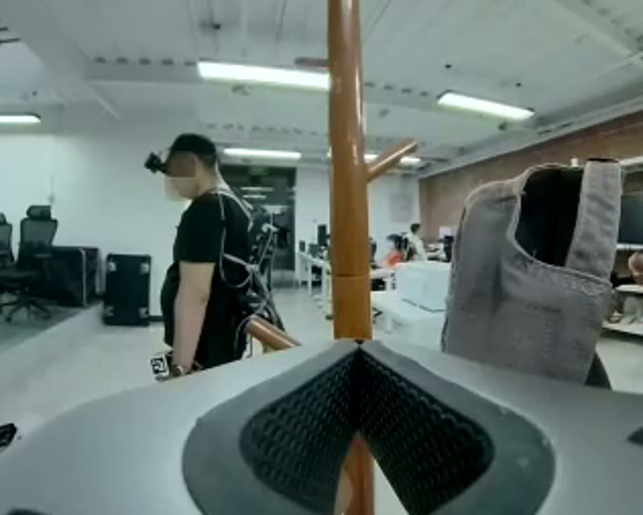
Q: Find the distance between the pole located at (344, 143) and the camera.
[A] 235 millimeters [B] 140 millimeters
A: A
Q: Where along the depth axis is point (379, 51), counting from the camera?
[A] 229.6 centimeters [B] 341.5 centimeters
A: A
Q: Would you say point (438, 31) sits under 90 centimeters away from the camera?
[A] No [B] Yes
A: A
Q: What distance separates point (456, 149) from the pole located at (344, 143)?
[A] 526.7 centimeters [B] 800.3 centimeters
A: A
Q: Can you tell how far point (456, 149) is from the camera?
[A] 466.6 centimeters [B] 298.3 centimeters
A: A
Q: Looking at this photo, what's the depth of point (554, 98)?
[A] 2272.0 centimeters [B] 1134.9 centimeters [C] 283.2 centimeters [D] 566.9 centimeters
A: C
